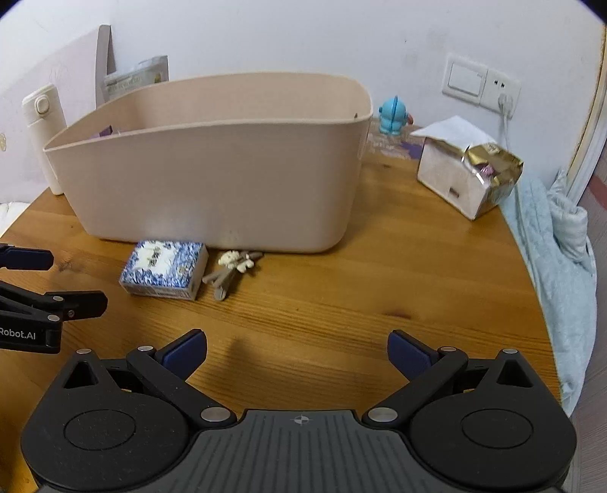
measured distance pixel x=401, y=266 to pixel x=427, y=135 (millimeters) ... 179
shallower of pixel x=401, y=266 and pixel x=427, y=135 ... pixel x=401, y=266
pixel x=428, y=280 vs pixel x=388, y=82 closest ... pixel x=428, y=280
d(pixel x=388, y=82, pixel x=310, y=375) (millimeters) ... 542
